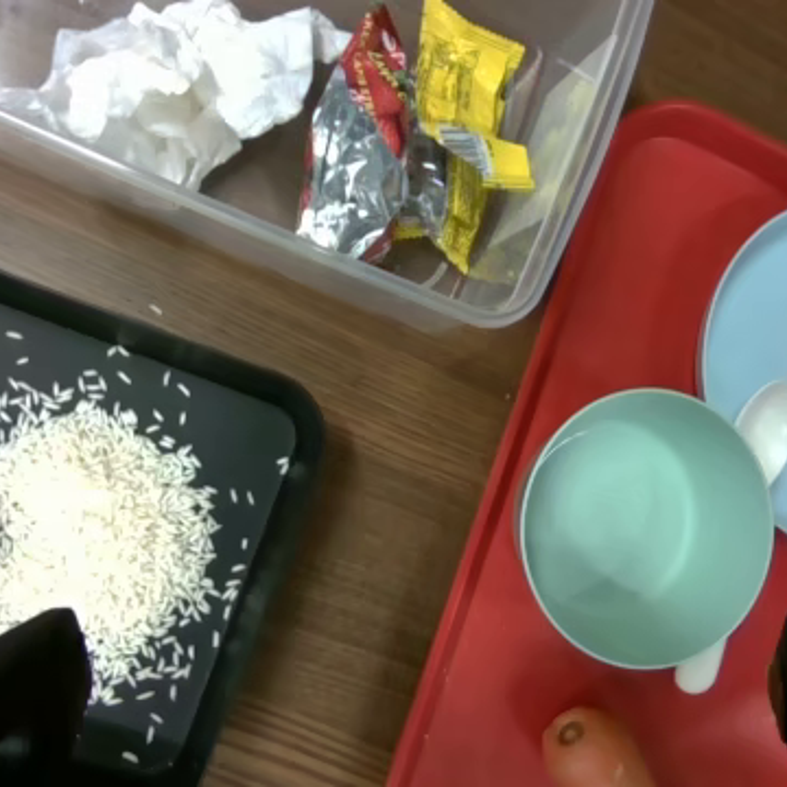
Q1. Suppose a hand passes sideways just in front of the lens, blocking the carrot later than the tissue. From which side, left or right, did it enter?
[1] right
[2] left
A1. 2

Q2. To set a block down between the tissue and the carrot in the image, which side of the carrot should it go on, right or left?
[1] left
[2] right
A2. 1

